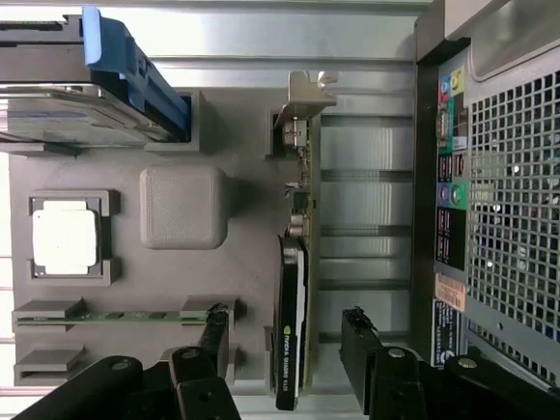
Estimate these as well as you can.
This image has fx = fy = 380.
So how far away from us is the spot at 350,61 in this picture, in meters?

Estimated at 0.273 m.

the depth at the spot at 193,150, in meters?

Somewhere near 0.224 m.

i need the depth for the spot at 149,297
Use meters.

Its depth is about 0.267 m.

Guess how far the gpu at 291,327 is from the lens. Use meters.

About 0.198 m from the camera.

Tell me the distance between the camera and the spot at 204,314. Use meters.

It's roughly 0.249 m from the lens.

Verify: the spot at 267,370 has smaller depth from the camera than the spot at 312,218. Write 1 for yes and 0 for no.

0

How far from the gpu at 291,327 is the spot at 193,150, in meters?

approx 0.115 m

